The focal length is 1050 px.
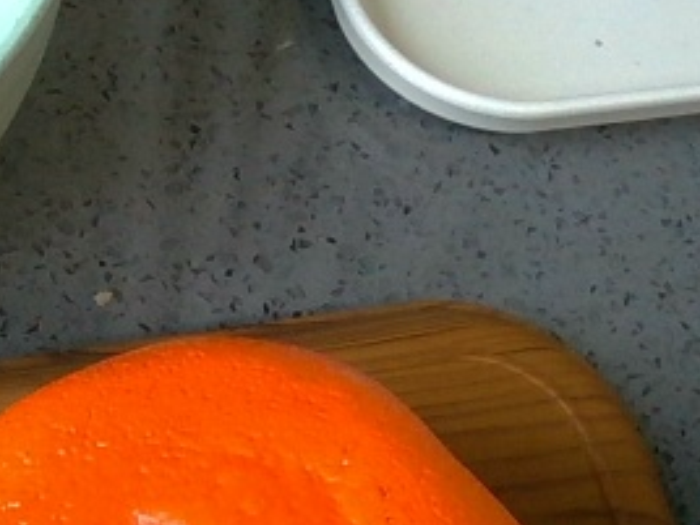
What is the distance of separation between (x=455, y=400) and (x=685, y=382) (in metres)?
0.051

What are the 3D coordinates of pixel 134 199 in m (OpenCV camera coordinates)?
(-0.039, -0.011, 0.185)

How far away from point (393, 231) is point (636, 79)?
0.222ft

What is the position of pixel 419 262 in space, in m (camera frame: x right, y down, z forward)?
(0.012, 0.000, 0.193)

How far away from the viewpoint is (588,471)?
0.541 feet

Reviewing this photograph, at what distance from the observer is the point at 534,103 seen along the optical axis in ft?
0.661

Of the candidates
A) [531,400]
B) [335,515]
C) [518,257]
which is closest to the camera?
[335,515]

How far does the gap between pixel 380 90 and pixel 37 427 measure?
0.125 metres

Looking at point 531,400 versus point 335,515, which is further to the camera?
point 531,400

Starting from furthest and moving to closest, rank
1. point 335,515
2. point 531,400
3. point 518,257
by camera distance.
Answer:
point 518,257
point 531,400
point 335,515

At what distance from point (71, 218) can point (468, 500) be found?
0.347ft

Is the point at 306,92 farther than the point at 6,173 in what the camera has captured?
Yes

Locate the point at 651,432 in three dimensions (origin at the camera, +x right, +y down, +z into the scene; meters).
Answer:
(0.052, 0.030, 0.186)

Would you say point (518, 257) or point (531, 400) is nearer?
point (531, 400)

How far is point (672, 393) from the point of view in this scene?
0.190 m

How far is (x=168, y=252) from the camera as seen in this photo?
18.1 centimetres

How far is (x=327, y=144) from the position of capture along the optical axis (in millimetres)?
200

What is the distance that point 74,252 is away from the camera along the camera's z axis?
6.97 inches

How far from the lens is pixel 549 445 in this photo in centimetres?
16.6

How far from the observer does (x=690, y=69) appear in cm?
23.0

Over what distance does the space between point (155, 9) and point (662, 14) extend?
0.358 feet

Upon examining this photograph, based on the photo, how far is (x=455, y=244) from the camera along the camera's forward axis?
0.644 feet

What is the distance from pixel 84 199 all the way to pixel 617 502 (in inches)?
4.03
